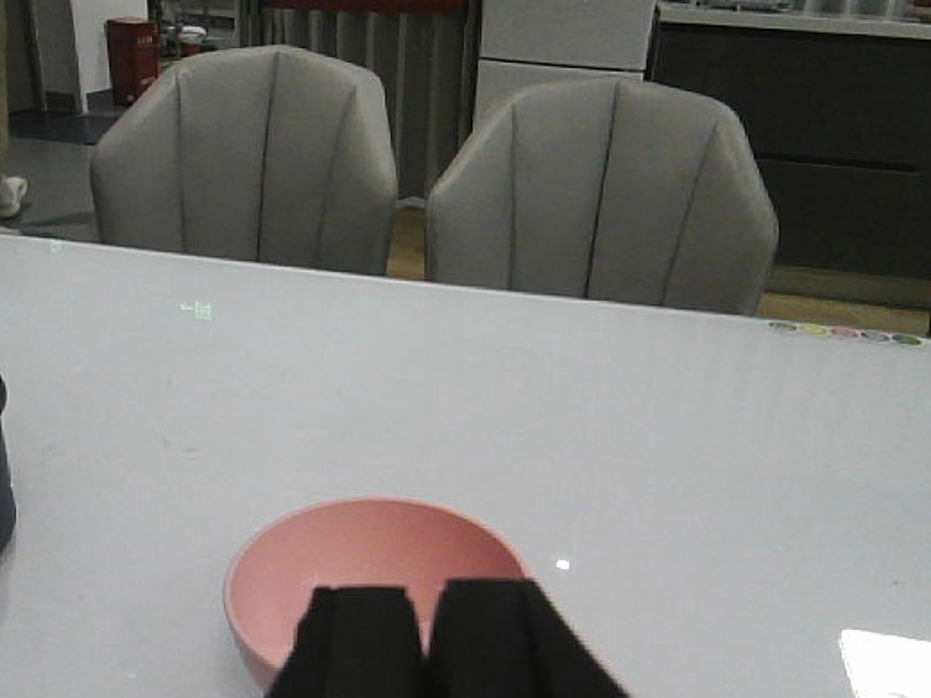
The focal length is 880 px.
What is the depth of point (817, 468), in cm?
62.7
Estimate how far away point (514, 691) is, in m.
0.092
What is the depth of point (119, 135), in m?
1.357
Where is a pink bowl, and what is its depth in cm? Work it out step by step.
Pixel: (360, 541)
Endpoints: (228, 613), (499, 537)
Size in the image = √((499 - 228)² + (613 - 537)²) = 281 px
True size ≈ 13.3 cm
Distance = focal length · true size / size in the image = 880 · 13.3 / 281 = 41.7 cm
